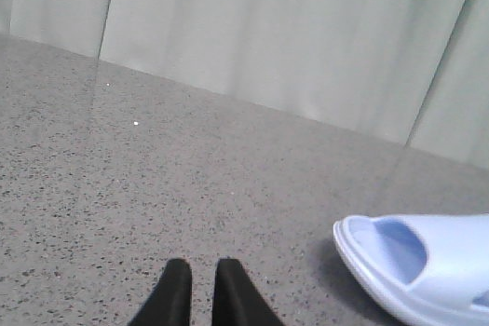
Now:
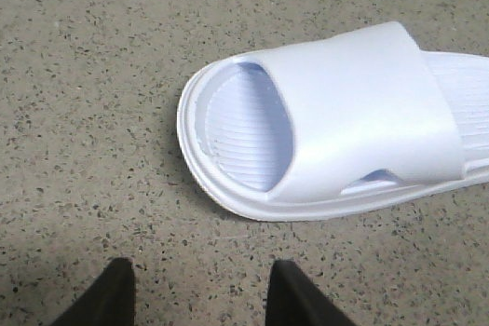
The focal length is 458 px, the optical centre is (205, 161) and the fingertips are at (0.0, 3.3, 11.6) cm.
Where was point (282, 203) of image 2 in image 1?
[420, 299]
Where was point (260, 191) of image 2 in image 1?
[400, 282]
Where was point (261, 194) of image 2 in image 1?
[401, 284]
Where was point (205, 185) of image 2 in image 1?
[357, 265]
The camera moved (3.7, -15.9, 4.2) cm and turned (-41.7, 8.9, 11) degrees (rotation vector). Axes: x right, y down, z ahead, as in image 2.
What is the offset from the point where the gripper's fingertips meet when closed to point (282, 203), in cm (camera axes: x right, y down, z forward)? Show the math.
Match in image 1: (420, 299)
Lens distortion: small
With the camera's turn undone = (420, 299) rotated by (41.7, -8.9, -11) degrees = (339, -89)
Shift in y = -89 - 203 = -292 px
Pixels from centre = -89 - 161 = -250 px
Depth = (focal length * move down - pixels from centre * move ahead) / shift = (458 * (-15.9) - (-250) * 4.2) / (-292) = (-7282.2 - (-1050)) / (-292) = -6232.2 / (-292) = 21.3 cm
Right of the camera = (x - centre x) * depth / focal length = (282 - 205) * 21.3 / 458 = 3.6 cm
Down from the camera = (y - centre y) * depth / focal length = (203 - 161) * 21.3 / 458 = 2.0 cm
From the fingertips = (right, down, depth) - fingertips = (3.6, 2.0, 21.3) - (0.0, 3.3, 11.6) = (3.6, -1.3, 9.7) cm
Would the fingertips close on that exact spot? no
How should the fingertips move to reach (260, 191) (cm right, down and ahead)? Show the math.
Match in image 1: (400, 282)
Lens distortion: small
With the camera's turn undone = (400, 282) rotated by (41.7, -8.9, -11) degrees = (320, -104)
Shift in y = -104 - 191 = -295 px
Pixels from centre = -104 - 161 = -265 px
Depth = (focal length * move down - pixels from centre * move ahead) / shift = (458 * (-15.9) - (-265) * 4.2) / (-295) = (-7282.2 - (-1113)) / (-295) = -6169.2 / (-295) = 20.9 cm
Right of the camera = (x - centre x) * depth / focal length = (260 - 205) * 20.9 / 458 = 2.5 cm
Down from the camera = (y - centre y) * depth / focal length = (191 - 161) * 20.9 / 458 = 1.4 cm
From the fingertips = (right, down, depth) - fingertips = (2.5, 1.4, 20.9) - (0.0, 3.3, 11.6) = (2.5, -1.9, 9.3) cm
Would the fingertips close on that exact spot? no
